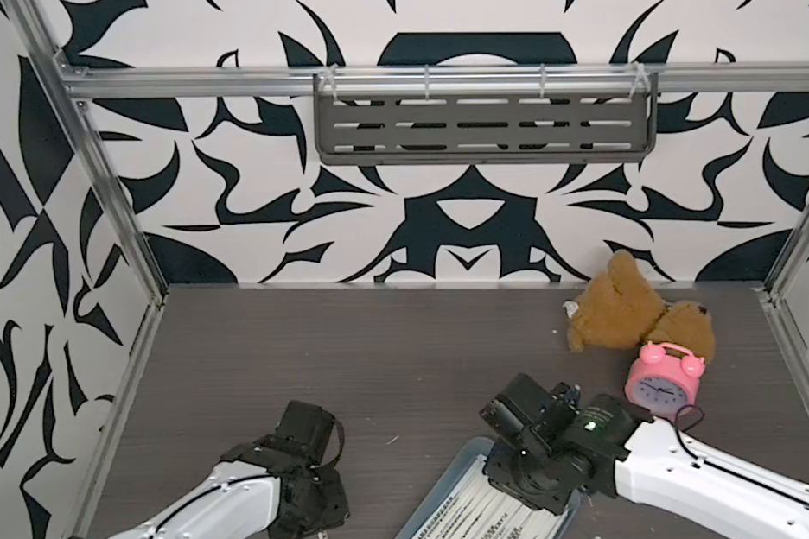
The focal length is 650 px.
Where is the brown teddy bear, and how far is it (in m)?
(622, 307), 1.079 m
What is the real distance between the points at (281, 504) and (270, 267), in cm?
70.1
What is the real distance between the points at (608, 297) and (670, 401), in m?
0.195
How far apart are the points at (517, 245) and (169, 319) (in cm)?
65.2
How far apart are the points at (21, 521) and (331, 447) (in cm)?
47.9
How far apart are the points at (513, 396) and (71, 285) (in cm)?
75.3
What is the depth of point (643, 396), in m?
1.049
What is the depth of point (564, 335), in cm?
110.9
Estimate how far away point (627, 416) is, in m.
0.585
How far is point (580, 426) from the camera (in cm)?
59.0
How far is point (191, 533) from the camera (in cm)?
51.8
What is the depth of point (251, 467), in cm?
63.5
